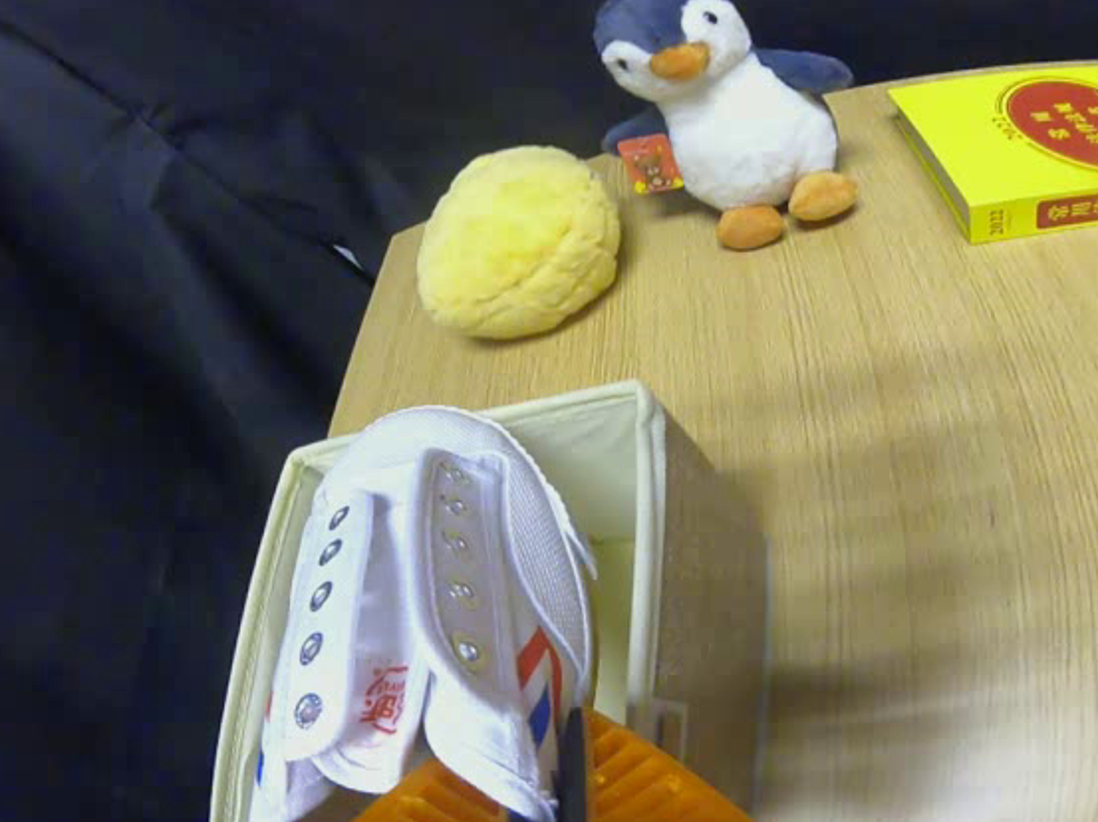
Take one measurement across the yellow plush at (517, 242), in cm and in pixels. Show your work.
Real size ≈ 14.1 cm
Opposite edges: (421, 242), (618, 242)
Size in pixels = 618 - 421 = 197 px
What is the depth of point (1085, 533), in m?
0.236
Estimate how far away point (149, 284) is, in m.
0.780
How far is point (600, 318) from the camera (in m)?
0.478
